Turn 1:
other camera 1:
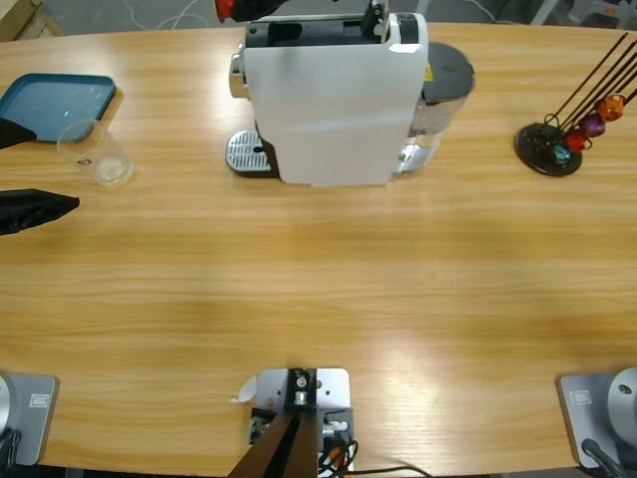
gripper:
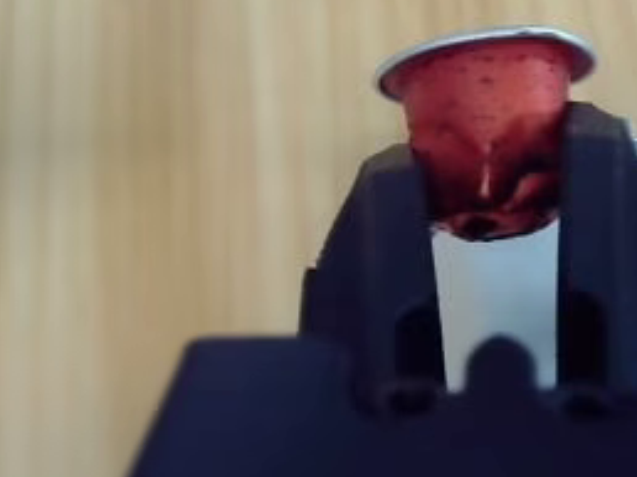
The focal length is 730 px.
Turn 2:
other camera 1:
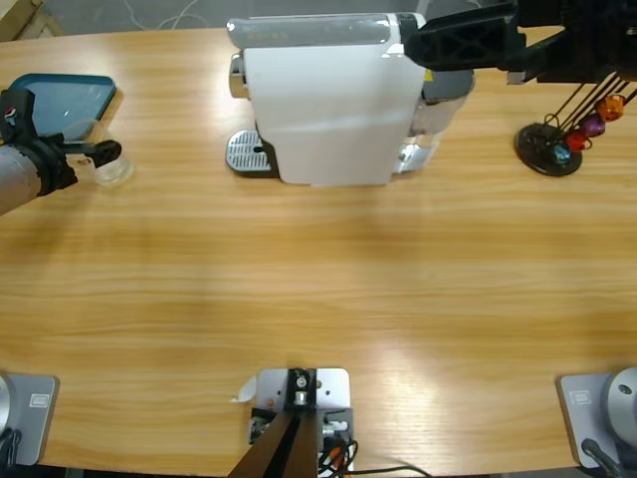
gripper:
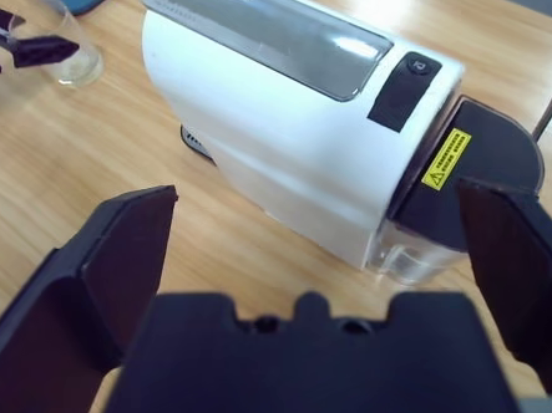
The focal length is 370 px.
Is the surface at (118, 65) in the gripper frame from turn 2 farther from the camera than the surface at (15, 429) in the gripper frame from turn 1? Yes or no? Yes.
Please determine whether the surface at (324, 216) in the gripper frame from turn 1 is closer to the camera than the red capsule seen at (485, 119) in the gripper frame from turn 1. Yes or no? No.
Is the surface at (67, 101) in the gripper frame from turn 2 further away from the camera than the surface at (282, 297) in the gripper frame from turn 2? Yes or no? Yes.
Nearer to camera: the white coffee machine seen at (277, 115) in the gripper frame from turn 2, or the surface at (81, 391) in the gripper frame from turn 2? surface at (81, 391) in the gripper frame from turn 2
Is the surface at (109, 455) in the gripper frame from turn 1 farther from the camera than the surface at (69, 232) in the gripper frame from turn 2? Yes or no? No.
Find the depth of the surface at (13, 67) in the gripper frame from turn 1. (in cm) 41.3
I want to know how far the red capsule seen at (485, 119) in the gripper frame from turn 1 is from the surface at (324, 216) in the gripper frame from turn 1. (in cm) 29.9
